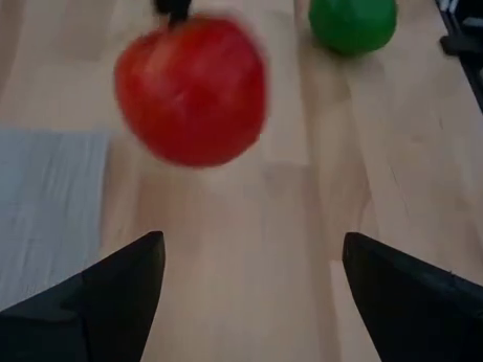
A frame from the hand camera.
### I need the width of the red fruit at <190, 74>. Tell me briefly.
For the red fruit at <190, 74>, the width is 2.8 in.

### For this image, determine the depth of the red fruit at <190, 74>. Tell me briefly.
The red fruit at <190, 74> has a depth from the camera of 5.8 in.

